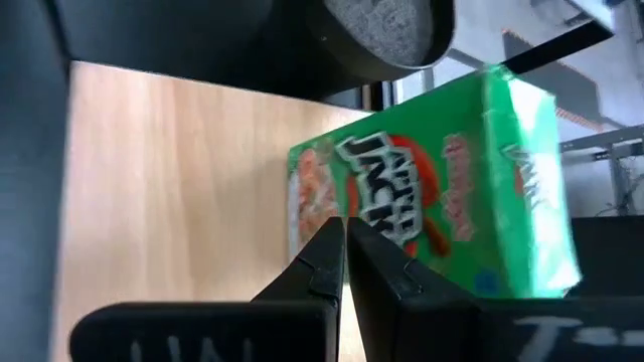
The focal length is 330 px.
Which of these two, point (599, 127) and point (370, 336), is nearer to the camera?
point (370, 336)

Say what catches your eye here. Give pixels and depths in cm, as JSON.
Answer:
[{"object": "pale wood-grain shelf", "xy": [171, 191], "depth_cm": 16.4}]

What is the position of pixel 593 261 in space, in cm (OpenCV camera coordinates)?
(155.9, 46.4, 186.2)

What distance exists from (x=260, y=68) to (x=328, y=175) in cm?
12.8

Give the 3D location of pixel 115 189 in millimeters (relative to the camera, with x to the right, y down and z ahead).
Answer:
(-96, 4, 151)

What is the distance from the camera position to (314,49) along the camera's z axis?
196mm

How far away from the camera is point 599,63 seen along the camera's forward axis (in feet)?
9.818

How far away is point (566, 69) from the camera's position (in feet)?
8.495

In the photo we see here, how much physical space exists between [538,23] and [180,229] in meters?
3.142

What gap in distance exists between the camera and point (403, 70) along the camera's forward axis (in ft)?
0.630

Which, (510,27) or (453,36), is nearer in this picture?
(453,36)

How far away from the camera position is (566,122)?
2438mm

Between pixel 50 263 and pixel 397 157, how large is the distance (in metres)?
0.180

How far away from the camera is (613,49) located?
10.676 feet

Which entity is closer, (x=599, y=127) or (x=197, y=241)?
(x=197, y=241)

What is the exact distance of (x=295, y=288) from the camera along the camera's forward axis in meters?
0.063

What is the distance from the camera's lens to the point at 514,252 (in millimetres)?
90
